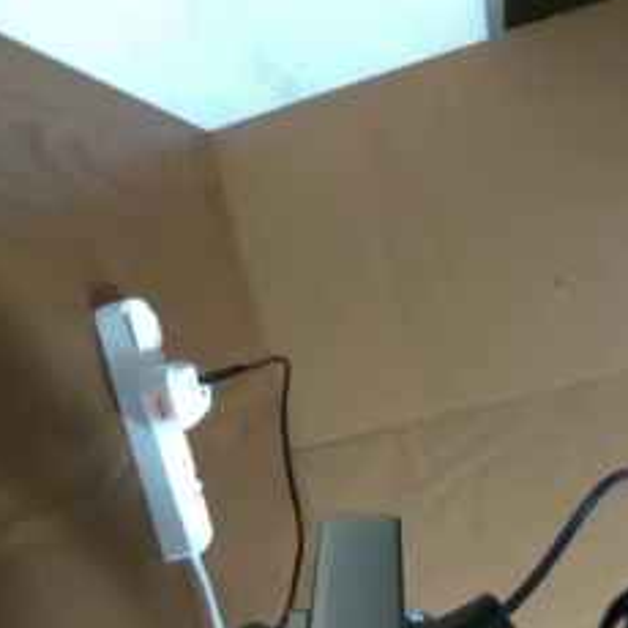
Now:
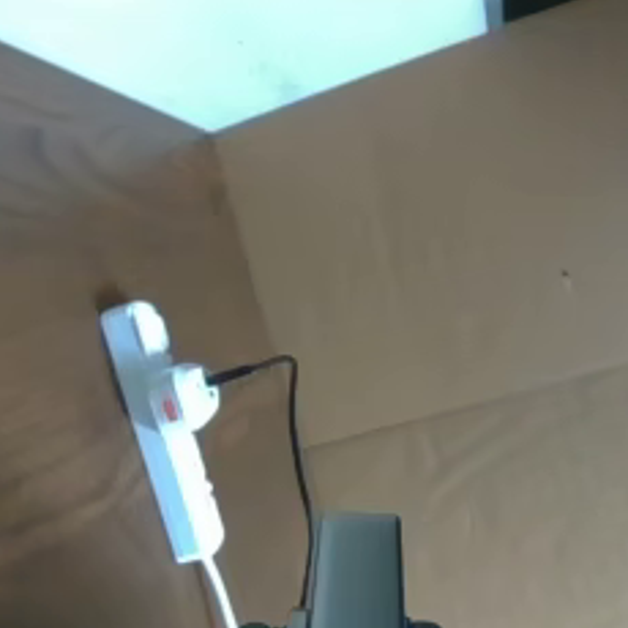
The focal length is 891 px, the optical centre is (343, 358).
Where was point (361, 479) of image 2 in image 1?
[352, 481]
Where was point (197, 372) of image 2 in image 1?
[190, 371]
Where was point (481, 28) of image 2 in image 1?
[482, 35]
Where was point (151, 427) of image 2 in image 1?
[142, 424]
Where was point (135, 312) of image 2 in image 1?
[129, 309]
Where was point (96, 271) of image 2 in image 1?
[91, 267]
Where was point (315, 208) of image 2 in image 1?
[311, 210]
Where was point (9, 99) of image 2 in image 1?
[9, 93]
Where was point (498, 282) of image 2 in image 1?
[492, 289]
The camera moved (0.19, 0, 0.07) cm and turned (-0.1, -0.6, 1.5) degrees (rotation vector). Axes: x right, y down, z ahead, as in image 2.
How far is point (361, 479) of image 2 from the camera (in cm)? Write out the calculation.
In image 1: (352, 481)
Lens distortion: small
Corrected for the turn = (352, 481) rotated by (0.1, 0.6, -1.5) degrees = (365, 479)
Shift in x = 365 − 361 = 4 px, too small to triangulate
Depth ≈ 108.8 cm
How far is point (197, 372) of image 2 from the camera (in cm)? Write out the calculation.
In image 1: (190, 371)
Lens distortion: small
Corrected for the turn = (190, 371) rotated by (0.1, 0.6, -1.5) degrees = (200, 373)
Shift in x = 200 − 197 = 3 px, too small to triangulate
Depth ≈ 68.2 cm
